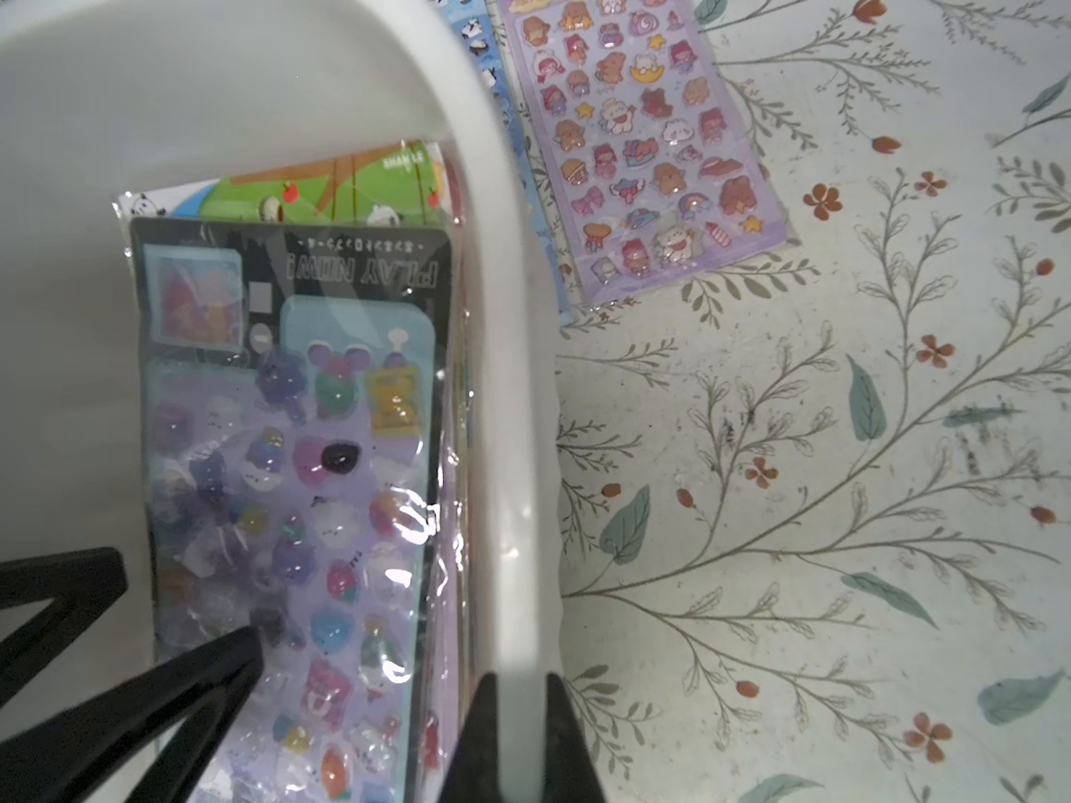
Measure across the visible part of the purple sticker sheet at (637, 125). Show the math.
True span ≈ 9.5 cm
Edge pixels: (546, 154), (727, 97)
Apparent span = √((727 - 546)² + (154 - 97)²) = 190 px
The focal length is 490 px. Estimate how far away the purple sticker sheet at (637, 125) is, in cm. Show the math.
Depth = focal length × true span / apparent span = 490 × 9.5 / 190 = 24.5 cm
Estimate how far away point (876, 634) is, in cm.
18.8
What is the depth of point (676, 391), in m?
0.219
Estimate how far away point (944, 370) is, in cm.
20.5
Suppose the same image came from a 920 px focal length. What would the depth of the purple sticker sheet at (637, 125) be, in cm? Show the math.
Depth = focal length × true span / apparent span = 920 × 9.5 / 190 = 46.0 cm
